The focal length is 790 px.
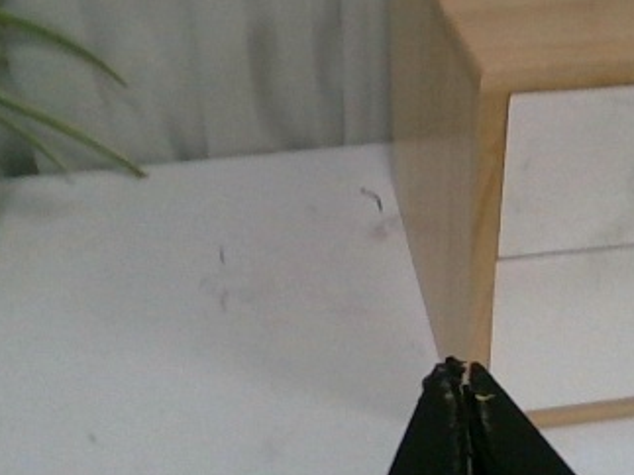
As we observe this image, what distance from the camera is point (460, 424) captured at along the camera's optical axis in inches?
3.32

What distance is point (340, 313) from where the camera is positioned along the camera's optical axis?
504mm

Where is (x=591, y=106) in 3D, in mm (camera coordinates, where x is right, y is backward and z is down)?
(107, -296, -51)

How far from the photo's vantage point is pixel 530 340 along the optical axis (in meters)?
0.36

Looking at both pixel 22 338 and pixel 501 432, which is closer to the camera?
pixel 501 432

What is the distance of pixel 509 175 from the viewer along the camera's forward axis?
1.024 ft

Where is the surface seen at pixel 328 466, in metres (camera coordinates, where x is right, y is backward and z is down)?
(0.007, -0.405, 0.116)

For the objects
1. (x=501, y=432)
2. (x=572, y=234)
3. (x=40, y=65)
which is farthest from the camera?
(x=40, y=65)

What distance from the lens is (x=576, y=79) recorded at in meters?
0.29

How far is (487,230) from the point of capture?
0.33 meters

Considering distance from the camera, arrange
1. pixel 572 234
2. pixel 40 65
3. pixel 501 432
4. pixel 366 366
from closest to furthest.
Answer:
pixel 501 432
pixel 572 234
pixel 366 366
pixel 40 65

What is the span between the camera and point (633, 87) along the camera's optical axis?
0.29 m

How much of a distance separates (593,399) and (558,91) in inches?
6.95

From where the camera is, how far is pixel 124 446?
0.43 m

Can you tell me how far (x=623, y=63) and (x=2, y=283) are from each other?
0.43 meters

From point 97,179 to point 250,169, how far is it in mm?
126

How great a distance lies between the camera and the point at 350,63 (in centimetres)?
62.5

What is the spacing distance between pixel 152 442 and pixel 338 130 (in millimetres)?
330

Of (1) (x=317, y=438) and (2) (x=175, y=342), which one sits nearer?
(1) (x=317, y=438)

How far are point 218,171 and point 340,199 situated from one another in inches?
4.41

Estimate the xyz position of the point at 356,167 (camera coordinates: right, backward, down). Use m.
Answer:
(0.033, -0.650, -0.058)

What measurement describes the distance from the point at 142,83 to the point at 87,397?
0.27 metres
